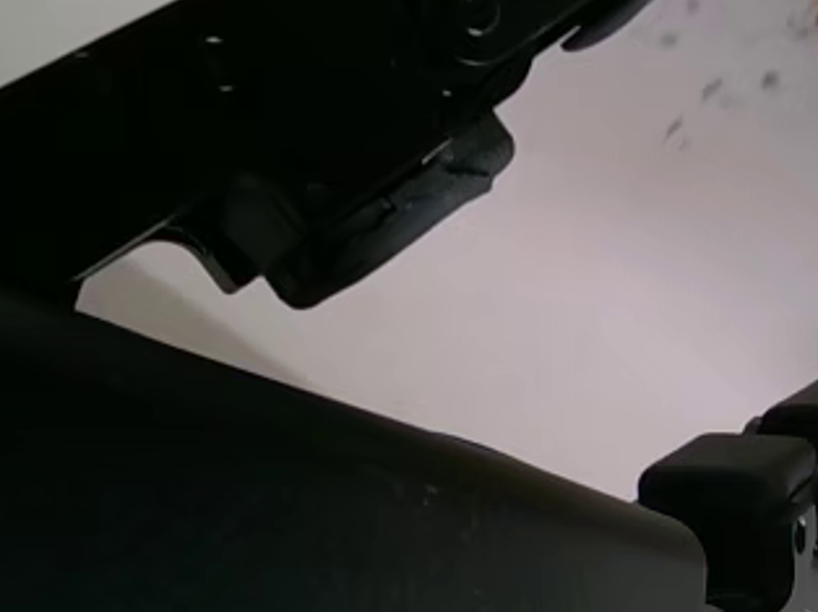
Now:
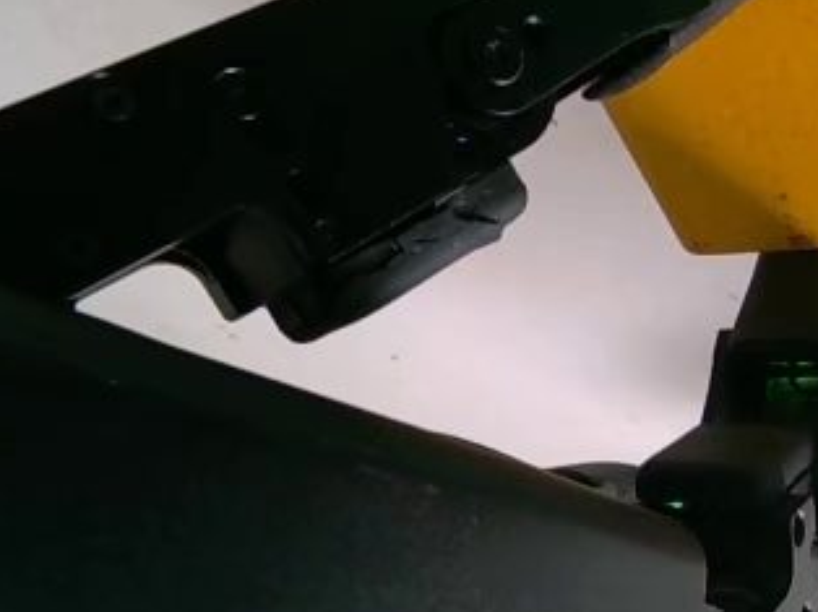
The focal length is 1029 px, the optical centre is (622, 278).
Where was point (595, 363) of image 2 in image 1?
[782, 354]
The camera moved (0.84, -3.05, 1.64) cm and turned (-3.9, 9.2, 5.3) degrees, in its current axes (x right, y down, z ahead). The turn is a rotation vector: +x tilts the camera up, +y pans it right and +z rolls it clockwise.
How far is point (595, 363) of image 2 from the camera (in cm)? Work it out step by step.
Match in image 1: (782, 354)
Lens distortion: small
Without the rotation = (782, 354) rotated by (3.9, -9.2, -5.3) degrees = (618, 276)
Disparity in y = 276 − 363 = -87 px
Pixels from centre = 276 − 278 = -2 px
Depth = (focal length × move down − pixels from centre × move ahead) / disparity = (1029 × (-3.05) − (-2) × 1.64) / (-87) = (-3138.45 − (-3.28)) / (-87) = -3135.17 / (-87) = 36.0 cm
